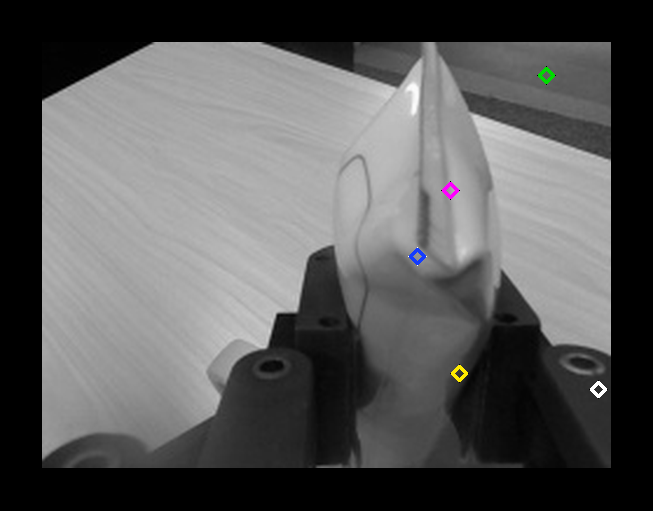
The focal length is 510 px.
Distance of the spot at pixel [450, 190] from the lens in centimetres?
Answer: Approximately 7.0 centimetres.
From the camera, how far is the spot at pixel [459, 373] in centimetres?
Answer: Approximately 8.1 centimetres.
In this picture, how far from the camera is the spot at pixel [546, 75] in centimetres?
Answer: Approximately 160.5 centimetres.
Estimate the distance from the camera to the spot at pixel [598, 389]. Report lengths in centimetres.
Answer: Approximately 6.4 centimetres.
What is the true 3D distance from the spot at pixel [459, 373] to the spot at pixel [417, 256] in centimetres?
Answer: Approximately 2.4 centimetres.
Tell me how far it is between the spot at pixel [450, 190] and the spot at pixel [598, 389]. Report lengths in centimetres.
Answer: Approximately 3.2 centimetres.
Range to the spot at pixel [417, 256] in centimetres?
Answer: Approximately 6.8 centimetres.
